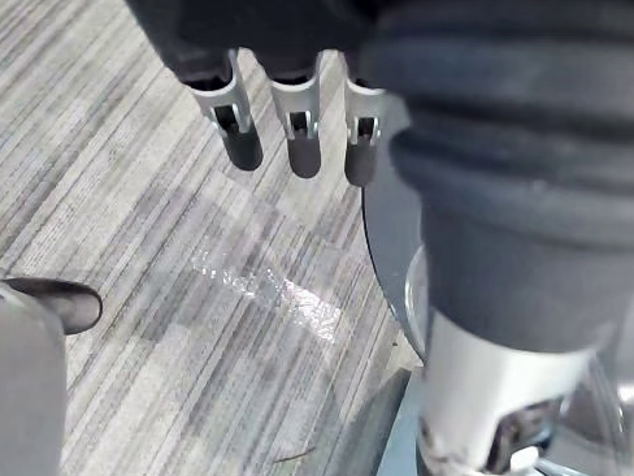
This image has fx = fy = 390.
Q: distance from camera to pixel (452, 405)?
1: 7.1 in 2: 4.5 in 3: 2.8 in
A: 3
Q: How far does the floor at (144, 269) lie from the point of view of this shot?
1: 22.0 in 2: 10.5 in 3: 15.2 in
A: 1
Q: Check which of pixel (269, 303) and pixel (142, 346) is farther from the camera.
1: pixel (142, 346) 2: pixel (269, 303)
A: 2
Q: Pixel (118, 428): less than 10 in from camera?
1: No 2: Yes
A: 1
